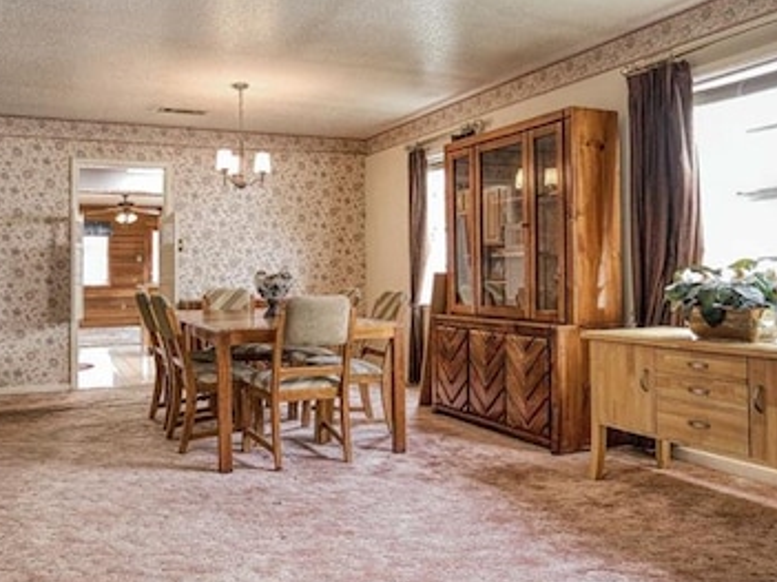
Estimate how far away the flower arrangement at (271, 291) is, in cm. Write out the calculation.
Edges: (272, 271), (272, 317)
Real size ≈ 28.1 cm
Size in the image = 317 - 271 = 46 px
Focal length ≈ 750 px
Distance from the camera = focal length × real size / size in the image = 750 × 28.1 / 46 = 458.2 cm
